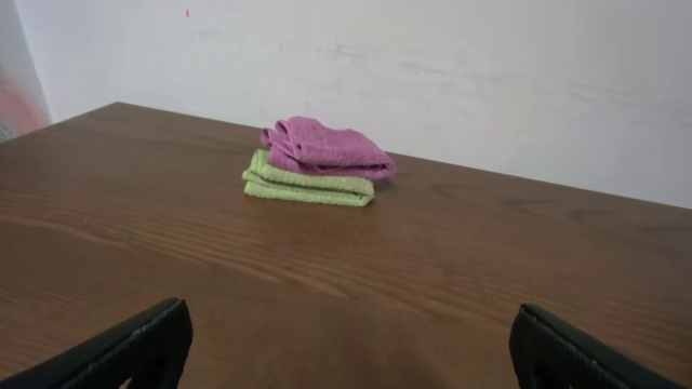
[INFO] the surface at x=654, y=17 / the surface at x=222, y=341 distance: 690 mm
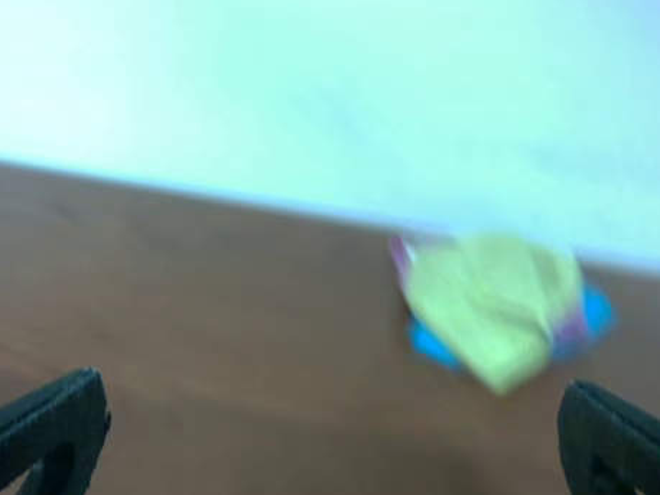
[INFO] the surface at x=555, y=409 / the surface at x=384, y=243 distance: 283 mm
